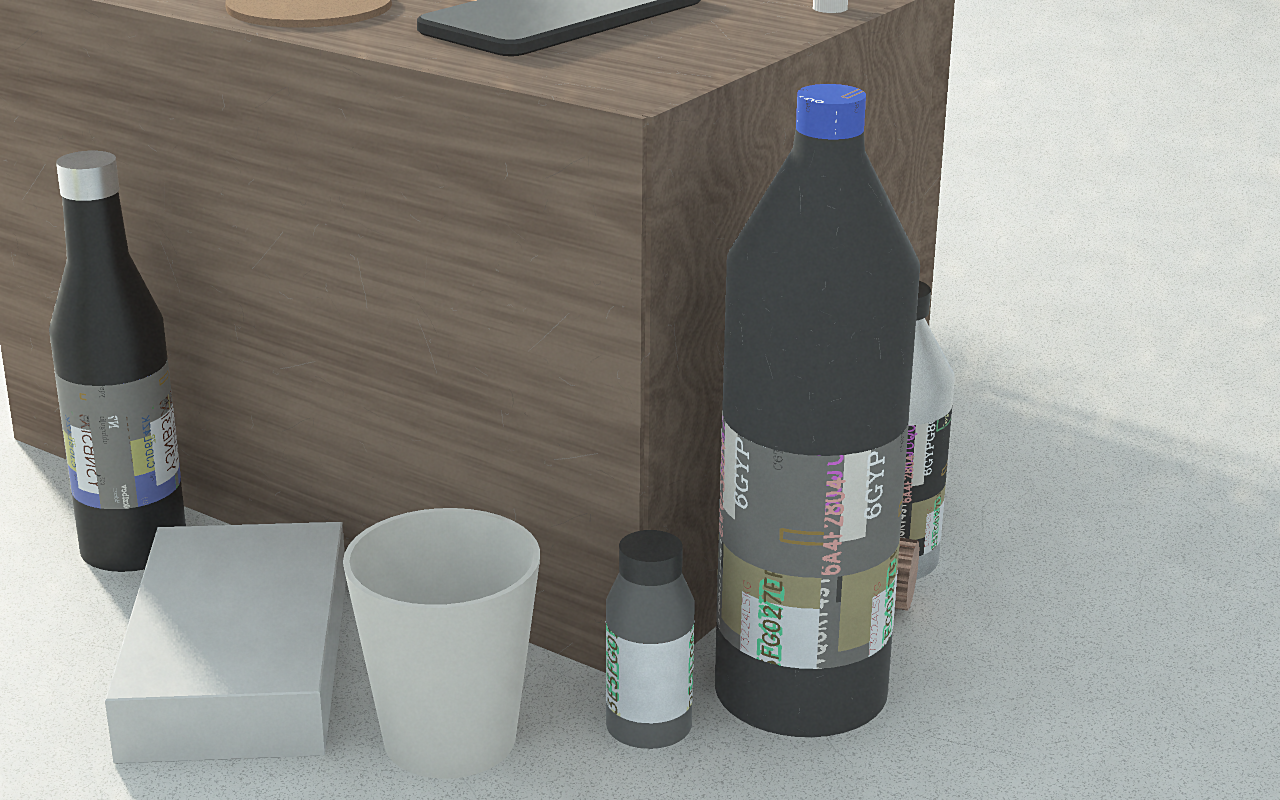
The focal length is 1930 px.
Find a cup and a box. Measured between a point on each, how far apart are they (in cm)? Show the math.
Cup: at (445, 650), depth ≈ 87.0 cm
Box: at (230, 645), depth ≈ 94.7 cm
Offset in the image plane ≈ 11.3 cm
Depth offset = 94.7 - 87.0 = 7.7 cm
Distance = √(offset in the image plane² + depth offset²) = √(11.3² + 7.7²) = 13.7 cm
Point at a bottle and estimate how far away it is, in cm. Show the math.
Position in the image: (814, 434)
Edge pixels: (809, 736), (828, 84)
Apparent size = √((828 - 809)² + (736 - 84)²) = 652 px
Physical size ≈ 31.7 cm
Depth = focal length · physical size / apparent size = 1930 · 31.7 / 652 = 93.8 cm
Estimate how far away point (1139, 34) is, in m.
2.11
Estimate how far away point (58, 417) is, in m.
1.19
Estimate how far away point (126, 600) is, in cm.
105.3
